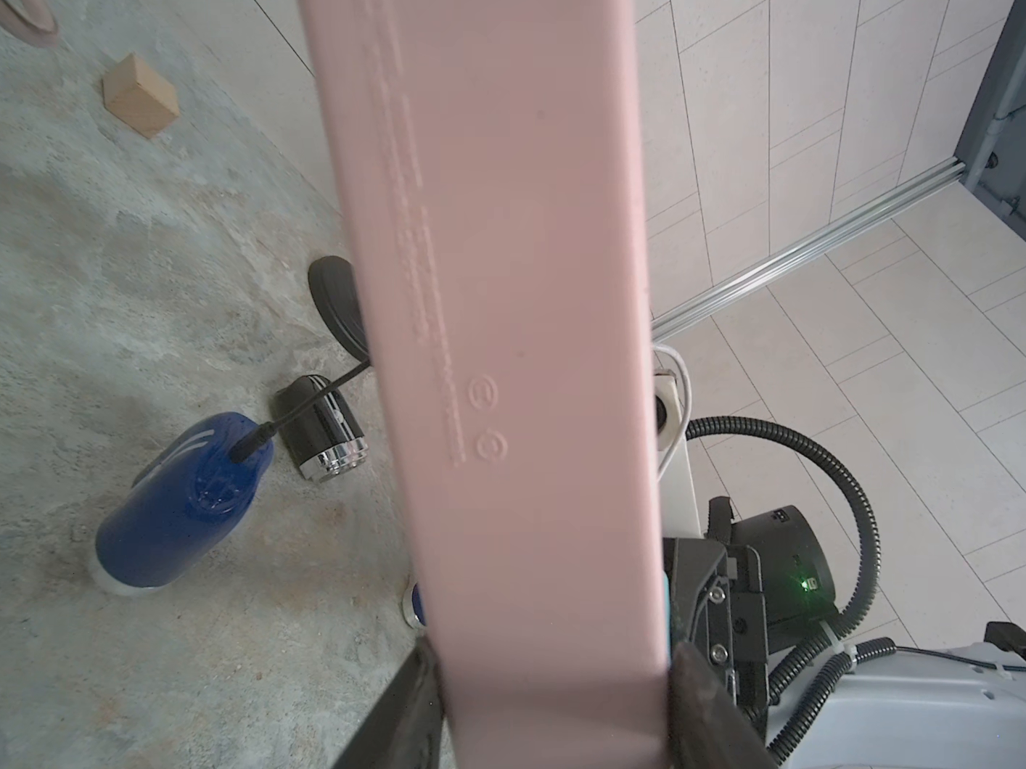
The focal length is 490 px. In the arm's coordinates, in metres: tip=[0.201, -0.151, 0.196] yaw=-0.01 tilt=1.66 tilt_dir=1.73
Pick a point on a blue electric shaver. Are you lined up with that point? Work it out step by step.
Blue electric shaver: at (184, 500)
Spot straight below the gripper: below the image
Offset right in the image ~ -0.055 m
Offset up in the image ~ 0.096 m
Image right, in the arm's axes = (cos(yaw), sin(yaw)) = (cos(-0.01), sin(-0.01)) = (1.000, -0.010)
Image up, in the arm's axes = (-sin(yaw), cos(yaw)) = (0.010, 1.000)
Move = offset right * image right + offset up * image up = -0.055 * (1.000, -0.010) + 0.096 * (0.010, 1.000) = (-0.054, 0.097) m
Target = tip + move = (0.201, -0.151) + (-0.054, 0.097) = (0.147, -0.054) m
Distance to move = sqrt((-0.054)**2 + 0.097**2) = 0.111 m
Lined up (within 0.02 m)? 0.111 >= 0.02, so no
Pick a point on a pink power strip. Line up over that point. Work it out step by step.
Pink power strip: at (509, 305)
Spot straight below the gripper: below the image
Offset right in the image ~ -0.061 m
Offset up in the image ~ -0.013 m, after correcting for the viewing angle (in raw pixels, the point is above the landing spot)
Image right, in the arm's axes = (cos(yaw), sin(yaw)) = (cos(-0.01), sin(-0.01)) = (1.000, -0.010)
Image up, in the arm's axes = (-sin(yaw), cos(yaw)) = (0.010, 1.000)
Move = offset right * image right + offset up * image up = -0.061 * (1.000, -0.010) + (-0.013) * (0.010, 1.000) = (-0.061, -0.012) m
Target = tip + move = (0.201, -0.151) + (-0.061, -0.012) = (0.140, -0.163) m
Distance to move = sqrt((-0.061)**2 + (-0.012)**2) = 0.062 m
Lined up to begin with (within 0.02 m)? 0.062 >= 0.02, so no
